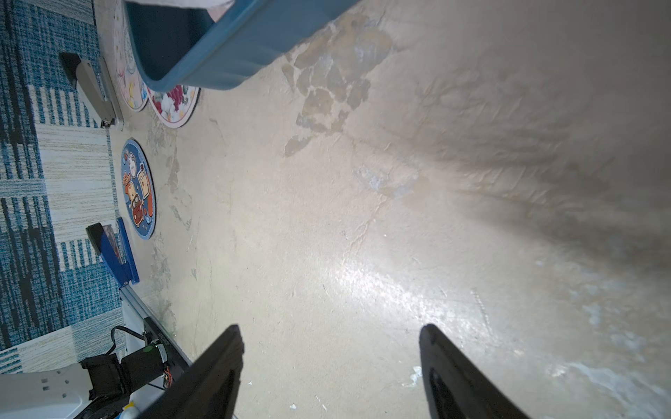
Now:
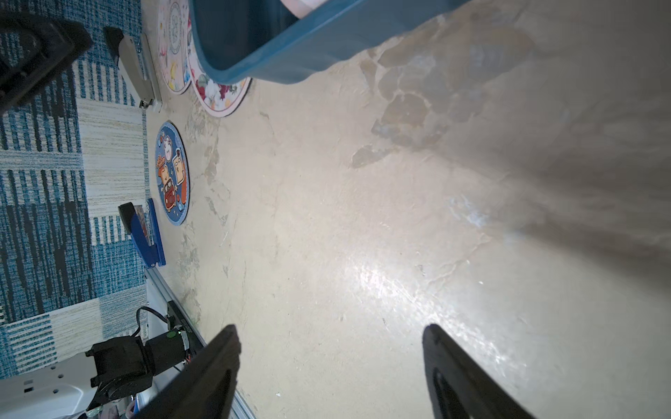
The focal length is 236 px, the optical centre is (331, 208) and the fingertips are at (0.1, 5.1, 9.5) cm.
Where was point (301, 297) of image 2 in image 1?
[259, 283]
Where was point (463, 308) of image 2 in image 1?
[376, 259]
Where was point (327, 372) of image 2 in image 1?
[286, 347]
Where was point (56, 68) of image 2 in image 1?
[11, 96]
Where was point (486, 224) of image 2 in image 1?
[382, 186]
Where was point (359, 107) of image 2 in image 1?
[285, 103]
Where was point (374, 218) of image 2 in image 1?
[306, 197]
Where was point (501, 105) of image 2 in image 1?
[379, 90]
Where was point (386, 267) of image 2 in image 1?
[320, 239]
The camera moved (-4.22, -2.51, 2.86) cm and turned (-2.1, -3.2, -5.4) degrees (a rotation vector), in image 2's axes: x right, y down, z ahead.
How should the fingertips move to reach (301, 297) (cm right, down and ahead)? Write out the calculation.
Same point in image 1: (259, 283)
Lens distortion: small
Without the rotation = (259, 283) rotated by (2.1, 3.2, 5.4) degrees = (268, 266)
Parallax in x = 268 - 301 = -33 px
Pixels from centre = 268 - 331 = -63 px
Depth = (focal length * move right - pixels from centre * move ahead) / parallax = (236 * (-4.22) - (-63) * 2.86) / (-33) = (-995.92 - (-180.18)) / (-33) = -815.74 / (-33) = 24.7 cm
Right of the camera ≈ -3.2 cm
Down from the camera ≈ 8.7 cm
Offset = (right, down, depth) - fingertips = (-3.2, 8.7, 24.7) - (0.1, 5.1, 9.5) = (-3.3, 3.6, 15.2) cm
Between the fingers? no
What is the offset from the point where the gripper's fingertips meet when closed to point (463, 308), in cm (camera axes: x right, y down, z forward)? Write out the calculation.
Same point in image 1: (376, 259)
Lens distortion: small
Without the rotation = (376, 259) rotated by (2.1, 3.2, 5.4) degrees = (385, 255)
Parallax in x = 385 - 463 = -78 px
Pixels from centre = 385 - 331 = 54 px
Depth = (focal length * move right - pixels from centre * move ahead) / parallax = (236 * (-4.22) - 54 * 2.86) / (-78) = (-995.92 - 154.44) / (-78) = -1150.36 / (-78) = 14.7 cm
Right of the camera ≈ 8.3 cm
Down from the camera ≈ 5.8 cm
Offset = (right, down, depth) - fingertips = (8.3, 5.8, 14.7) - (0.1, 5.1, 9.5) = (8.2, 0.7, 5.2) cm
Between the fingers? no
